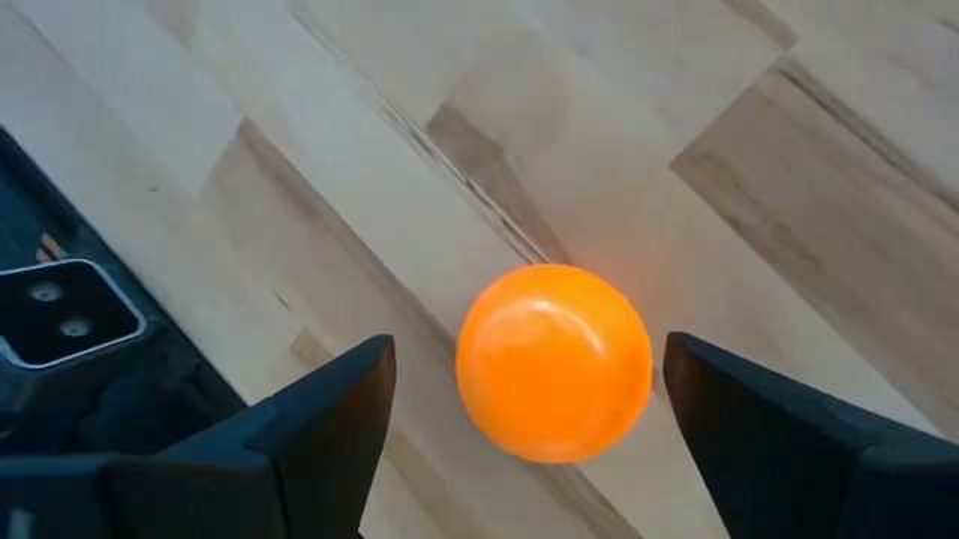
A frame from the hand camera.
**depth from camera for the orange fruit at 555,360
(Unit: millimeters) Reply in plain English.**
In this image, the depth of the orange fruit at 555,360 is roughly 107 mm.

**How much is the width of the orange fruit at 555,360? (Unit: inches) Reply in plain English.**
The real width of the orange fruit at 555,360 is roughly 1.8 in.

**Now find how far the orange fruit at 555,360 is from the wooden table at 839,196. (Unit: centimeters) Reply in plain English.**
As the crow flies, the wooden table at 839,196 to the orange fruit at 555,360 is 9.6 cm.

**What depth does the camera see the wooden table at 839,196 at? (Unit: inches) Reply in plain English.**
The wooden table at 839,196 is at a depth of 5.3 in.

